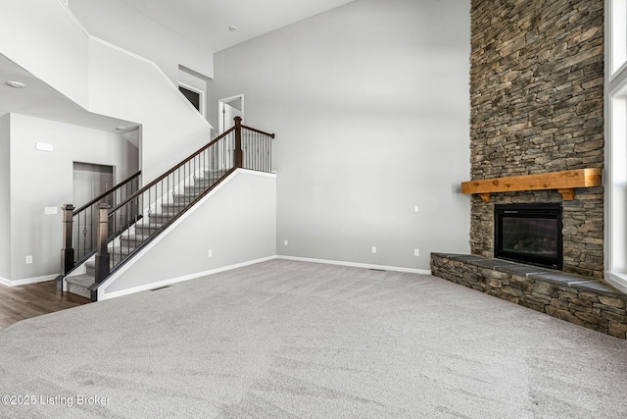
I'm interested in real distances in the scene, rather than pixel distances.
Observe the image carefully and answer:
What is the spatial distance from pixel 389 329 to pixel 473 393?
1077mm

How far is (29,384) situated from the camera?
202 centimetres

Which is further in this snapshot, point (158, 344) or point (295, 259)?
point (295, 259)

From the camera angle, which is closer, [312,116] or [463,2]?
[463,2]

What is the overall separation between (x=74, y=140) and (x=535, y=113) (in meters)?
7.06

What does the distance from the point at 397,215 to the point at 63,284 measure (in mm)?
5264

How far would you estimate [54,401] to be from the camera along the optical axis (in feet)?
6.03

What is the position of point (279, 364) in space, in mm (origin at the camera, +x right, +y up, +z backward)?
(-244, -1117, -2270)

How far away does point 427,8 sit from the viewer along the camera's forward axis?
5273 mm

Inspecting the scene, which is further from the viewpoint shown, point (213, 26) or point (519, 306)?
point (213, 26)

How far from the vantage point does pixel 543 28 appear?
3906 mm

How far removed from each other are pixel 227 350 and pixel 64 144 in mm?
4968

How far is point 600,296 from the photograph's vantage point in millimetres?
2889

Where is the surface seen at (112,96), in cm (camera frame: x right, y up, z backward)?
(-330, 185, -516)

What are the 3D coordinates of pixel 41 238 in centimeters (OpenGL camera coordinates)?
(-436, -47, -505)

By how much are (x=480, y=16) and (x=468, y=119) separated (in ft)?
5.04

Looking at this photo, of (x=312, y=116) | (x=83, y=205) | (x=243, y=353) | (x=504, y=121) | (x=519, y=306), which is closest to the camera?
(x=243, y=353)

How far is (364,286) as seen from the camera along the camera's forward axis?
180 inches

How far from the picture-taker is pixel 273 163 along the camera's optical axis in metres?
7.03

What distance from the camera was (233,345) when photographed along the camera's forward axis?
2.57m

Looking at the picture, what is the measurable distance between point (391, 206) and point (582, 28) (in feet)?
10.9

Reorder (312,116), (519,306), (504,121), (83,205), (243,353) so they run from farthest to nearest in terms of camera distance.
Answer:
(312,116)
(83,205)
(504,121)
(519,306)
(243,353)

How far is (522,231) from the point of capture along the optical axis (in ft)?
13.9
